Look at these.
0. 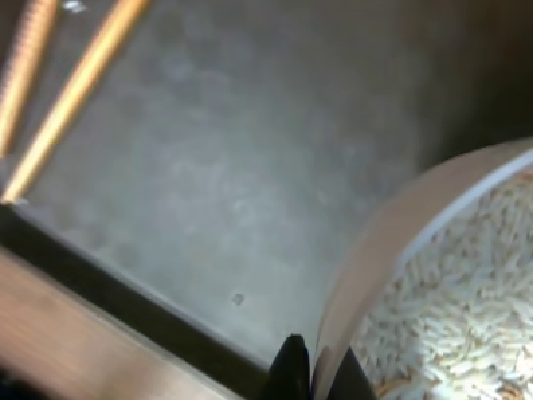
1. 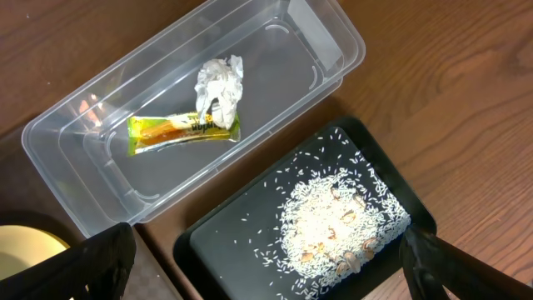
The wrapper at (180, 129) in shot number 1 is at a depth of 32 cm.
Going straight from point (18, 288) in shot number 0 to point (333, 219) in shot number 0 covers 16 cm.
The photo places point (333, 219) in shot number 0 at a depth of 18 cm.
